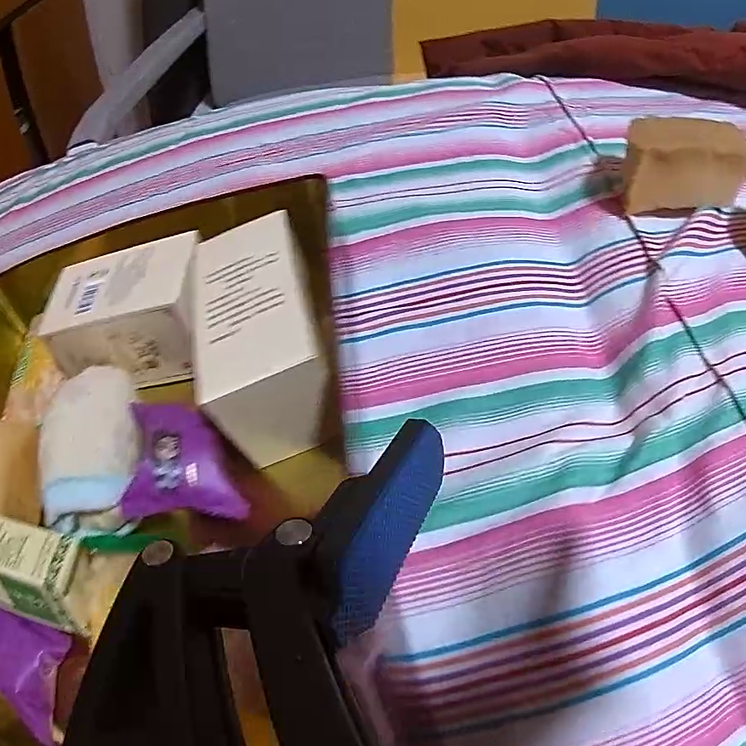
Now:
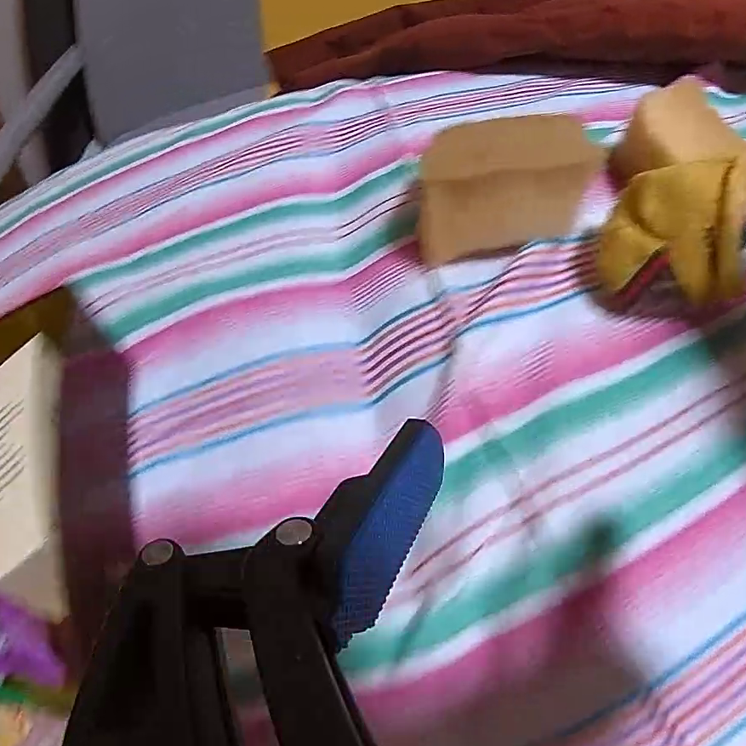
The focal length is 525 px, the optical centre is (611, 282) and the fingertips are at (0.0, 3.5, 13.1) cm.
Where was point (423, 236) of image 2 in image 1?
[625, 192]
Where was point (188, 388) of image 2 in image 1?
[412, 280]
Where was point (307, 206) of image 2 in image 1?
[507, 163]
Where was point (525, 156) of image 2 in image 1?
[708, 141]
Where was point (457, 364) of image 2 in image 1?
[657, 279]
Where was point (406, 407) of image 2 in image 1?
[617, 306]
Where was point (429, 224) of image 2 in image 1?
[631, 184]
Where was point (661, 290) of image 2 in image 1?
out of view
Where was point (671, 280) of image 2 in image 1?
out of view
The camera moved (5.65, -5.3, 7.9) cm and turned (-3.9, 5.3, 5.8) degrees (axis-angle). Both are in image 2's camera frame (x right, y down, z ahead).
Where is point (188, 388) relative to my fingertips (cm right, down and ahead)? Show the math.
Same point in image 1: (412, 280)
Lens distortion: too large to triangulate
Estimated depth ~ 16.7 cm
Right of the camera ~ -18.1 cm
Down from the camera ~ 4.5 cm
From the fingertips = (right, down, depth) - fingertips = (-18.1, 4.5, 16.7) - (0.0, 3.5, 13.1) = (-18.1, 1.0, 3.6) cm
If I closed now, would that point be between the fingertips? no
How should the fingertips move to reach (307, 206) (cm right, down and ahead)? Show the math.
Same point in image 1: (507, 163)
Lens distortion: too large to triangulate
Estimated depth ~ 25.4 cm
Right of the camera ~ -16.9 cm
Down from the camera ~ -4.2 cm
From the fingertips = (right, down, depth) - fingertips = (-16.9, -4.2, 25.4) - (0.0, 3.5, 13.1) = (-16.9, -7.7, 12.3) cm
If I closed now, would that point be between the fingertips? no
